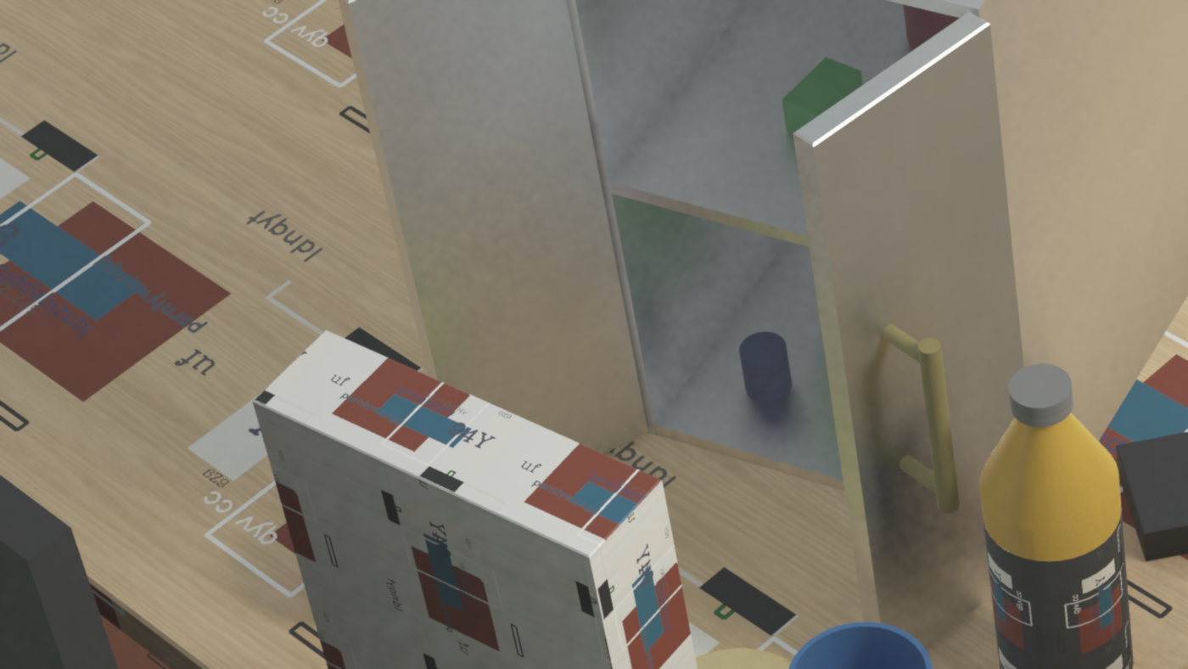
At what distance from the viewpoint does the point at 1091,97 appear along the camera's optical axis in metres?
2.086

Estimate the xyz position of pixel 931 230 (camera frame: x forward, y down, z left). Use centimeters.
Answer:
(196.5, -5.0, -16.1)

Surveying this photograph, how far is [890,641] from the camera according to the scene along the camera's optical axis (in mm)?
2020

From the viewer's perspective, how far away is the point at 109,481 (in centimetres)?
231.5

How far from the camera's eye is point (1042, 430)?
1965mm

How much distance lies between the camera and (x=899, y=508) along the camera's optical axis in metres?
2.060

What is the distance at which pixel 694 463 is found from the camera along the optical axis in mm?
2260

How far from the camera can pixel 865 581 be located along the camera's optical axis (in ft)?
6.841

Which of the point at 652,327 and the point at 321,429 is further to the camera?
the point at 652,327

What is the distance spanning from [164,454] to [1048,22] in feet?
1.980

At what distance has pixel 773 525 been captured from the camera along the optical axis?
2218mm

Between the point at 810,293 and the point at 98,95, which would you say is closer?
the point at 810,293

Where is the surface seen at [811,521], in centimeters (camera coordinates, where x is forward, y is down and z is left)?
(221.6, 10.1, -11.7)

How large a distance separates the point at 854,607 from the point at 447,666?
0.271 metres

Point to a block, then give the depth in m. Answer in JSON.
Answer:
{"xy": [819, 92], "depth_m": 2.143}

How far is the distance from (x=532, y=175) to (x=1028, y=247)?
10.22 inches

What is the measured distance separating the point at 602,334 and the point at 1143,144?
1.001 feet

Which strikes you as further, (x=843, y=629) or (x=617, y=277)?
(x=617, y=277)
